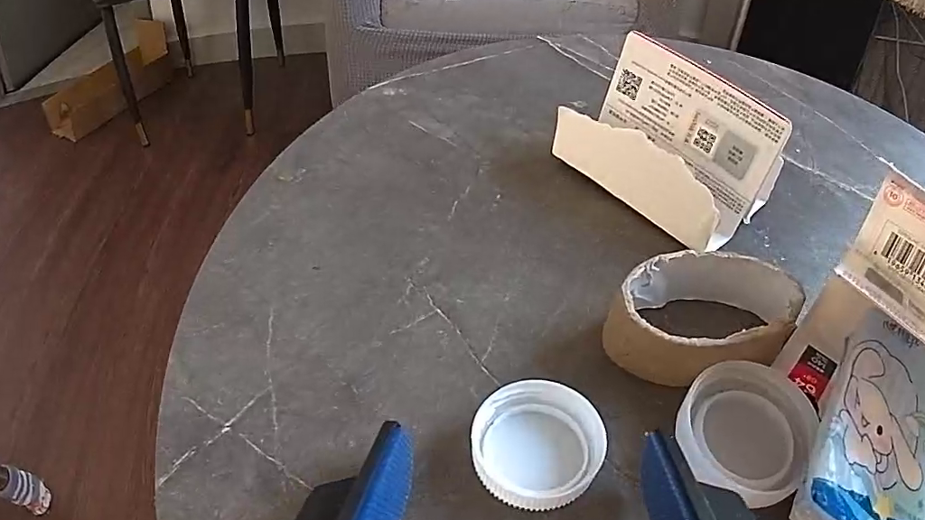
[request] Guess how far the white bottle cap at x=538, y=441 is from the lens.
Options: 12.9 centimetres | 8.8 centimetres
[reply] 12.9 centimetres
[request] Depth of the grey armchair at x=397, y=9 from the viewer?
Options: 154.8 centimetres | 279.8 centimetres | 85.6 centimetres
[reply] 85.6 centimetres
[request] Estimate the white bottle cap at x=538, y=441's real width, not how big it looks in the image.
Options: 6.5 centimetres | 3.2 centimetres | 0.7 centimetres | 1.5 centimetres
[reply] 3.2 centimetres
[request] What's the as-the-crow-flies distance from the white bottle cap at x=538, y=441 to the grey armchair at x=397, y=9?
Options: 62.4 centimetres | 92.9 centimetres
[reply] 92.9 centimetres
